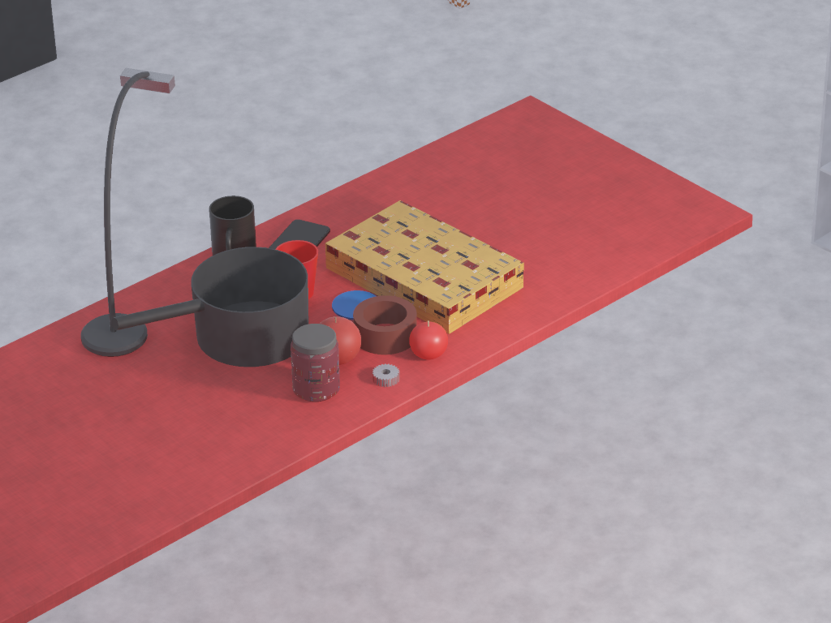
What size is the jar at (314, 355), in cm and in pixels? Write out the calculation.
True size ≈ 12.8 cm
Edge pixels: (313, 323), (316, 400)
Size in pixels = √((316 - 313)² + (400 - 323)²) = 77 px
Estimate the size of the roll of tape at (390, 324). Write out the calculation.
True size ≈ 10.4 cm
Edge pixels: (355, 324), (416, 324)
Size in pixels = 416 - 355 = 61 px
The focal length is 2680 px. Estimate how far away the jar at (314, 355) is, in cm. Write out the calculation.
Distance from the camera = focal length × true size / size in pixels = 2680 × 12.8 / 77 = 445.5 cm
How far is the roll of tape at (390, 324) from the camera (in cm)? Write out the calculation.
Distance from the camera = focal length × true size / size in pixels = 2680 × 10.4 / 61 = 456.9 cm
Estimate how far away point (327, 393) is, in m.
4.457
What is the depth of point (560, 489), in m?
5.647
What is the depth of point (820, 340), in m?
6.075
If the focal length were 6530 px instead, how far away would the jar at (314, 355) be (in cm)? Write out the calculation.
Distance from the camera = focal length × true size / size in pixels = 6530 × 12.8 / 77 = 1085.5 cm
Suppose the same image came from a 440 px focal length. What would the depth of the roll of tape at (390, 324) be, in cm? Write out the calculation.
Distance from the camera = focal length × true size / size in pixels = 440 × 10.4 / 61 = 75.0 cm
